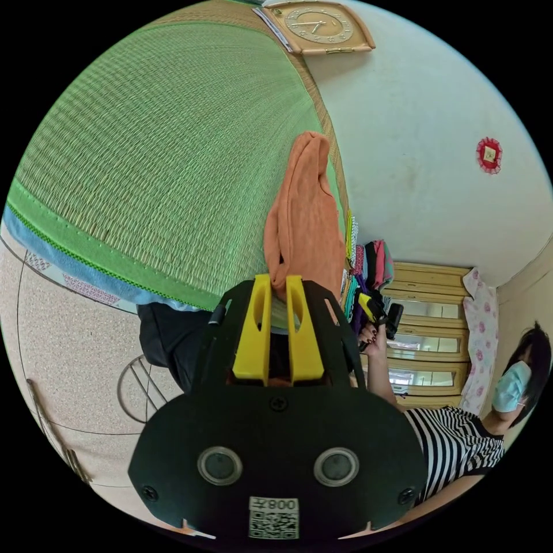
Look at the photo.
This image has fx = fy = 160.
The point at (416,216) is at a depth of 1041 millimetres.
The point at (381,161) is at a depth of 746 millimetres.
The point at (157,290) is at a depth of 120 millimetres.
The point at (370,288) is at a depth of 1430 millimetres.
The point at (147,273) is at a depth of 110 millimetres.
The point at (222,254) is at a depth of 175 millimetres.
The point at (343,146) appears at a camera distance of 741 millimetres.
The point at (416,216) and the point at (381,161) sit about 652 millimetres from each other.
